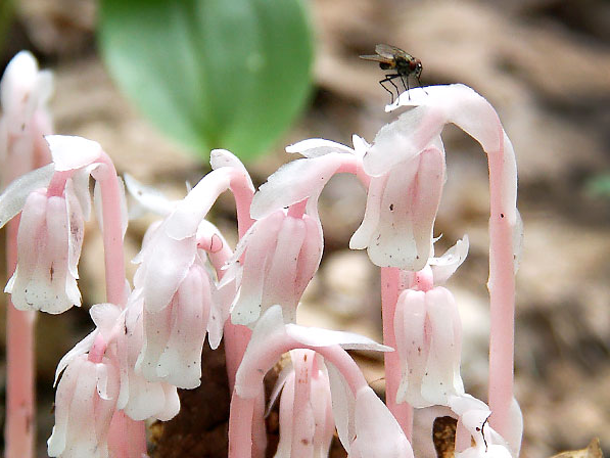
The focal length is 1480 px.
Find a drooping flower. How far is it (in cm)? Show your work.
Pixel: (285, 233)
Edge pixels: (246, 325), (324, 141)
Span in the image = √((324 − 246)² + (325 − 141)²) = 200 px
Real span ≈ 2.0 cm
Distance = focal length × real span / span in the image = 1480 × 2.0 / 200 = 14.8 cm
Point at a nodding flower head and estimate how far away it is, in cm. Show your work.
Pixel: (50, 224)
Edge pixels: (34, 308), (66, 136)
Span in the image = √((66 − 34)² + (308 − 136)²) = 175 px
Real span ≈ 1.8 cm
Distance = focal length × real span / span in the image = 1480 × 1.8 / 175 = 15.2 cm
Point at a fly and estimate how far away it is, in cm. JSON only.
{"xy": [395, 67], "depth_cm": 16.6}
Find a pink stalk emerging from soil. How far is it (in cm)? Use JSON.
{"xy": [502, 356], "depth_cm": 16.1}
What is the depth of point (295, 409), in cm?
16.4
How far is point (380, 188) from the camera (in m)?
0.147
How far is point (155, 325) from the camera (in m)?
0.146
